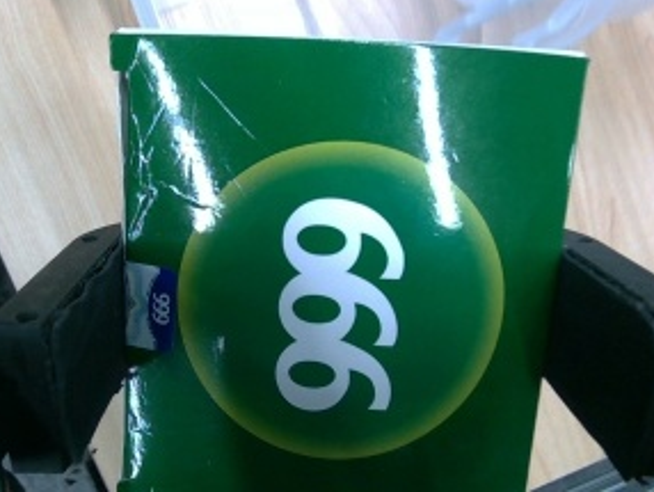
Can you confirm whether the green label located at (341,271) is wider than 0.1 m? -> No
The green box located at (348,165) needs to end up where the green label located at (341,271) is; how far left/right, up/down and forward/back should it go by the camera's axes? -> 0.001 m left, 0.017 m down, 0.003 m forward
